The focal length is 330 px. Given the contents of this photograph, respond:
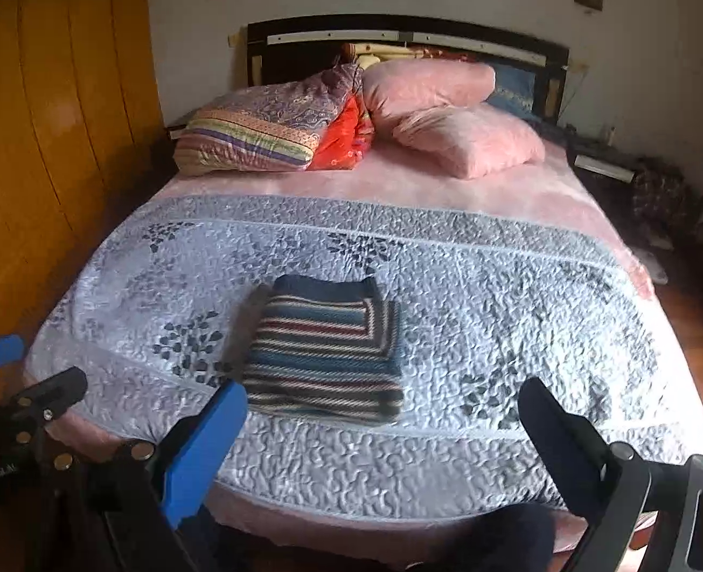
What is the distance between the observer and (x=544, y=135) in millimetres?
1390

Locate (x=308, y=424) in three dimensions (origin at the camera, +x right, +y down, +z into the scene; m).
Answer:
(-0.074, 0.223, 0.507)

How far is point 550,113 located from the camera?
60.71 inches

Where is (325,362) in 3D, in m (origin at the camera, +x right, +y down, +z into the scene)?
(-0.042, 0.120, 0.519)

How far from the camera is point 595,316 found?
0.623m

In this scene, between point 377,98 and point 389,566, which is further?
point 377,98

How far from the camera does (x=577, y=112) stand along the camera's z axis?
1.507 meters

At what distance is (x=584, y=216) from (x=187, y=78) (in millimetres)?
2553

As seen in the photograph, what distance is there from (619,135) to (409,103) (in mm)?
1625

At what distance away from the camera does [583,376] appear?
51.9 centimetres

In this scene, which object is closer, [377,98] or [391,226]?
[391,226]

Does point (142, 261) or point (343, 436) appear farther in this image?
point (142, 261)

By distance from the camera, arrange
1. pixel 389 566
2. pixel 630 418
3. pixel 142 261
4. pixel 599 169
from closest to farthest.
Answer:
pixel 630 418 < pixel 389 566 < pixel 142 261 < pixel 599 169

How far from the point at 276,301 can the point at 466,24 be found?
1835 millimetres

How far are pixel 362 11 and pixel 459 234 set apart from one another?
5.136ft

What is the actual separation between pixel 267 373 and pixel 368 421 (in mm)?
176

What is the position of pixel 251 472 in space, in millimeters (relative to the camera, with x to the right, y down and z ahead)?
(-160, 284, 437)

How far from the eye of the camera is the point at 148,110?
190.4 centimetres

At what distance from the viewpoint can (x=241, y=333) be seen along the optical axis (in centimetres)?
63.2

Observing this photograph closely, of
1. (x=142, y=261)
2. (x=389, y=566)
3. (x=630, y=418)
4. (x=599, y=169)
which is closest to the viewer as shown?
(x=630, y=418)

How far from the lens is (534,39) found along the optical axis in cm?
128.4

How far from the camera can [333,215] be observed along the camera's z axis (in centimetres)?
90.8

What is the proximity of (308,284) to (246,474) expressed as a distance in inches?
14.87
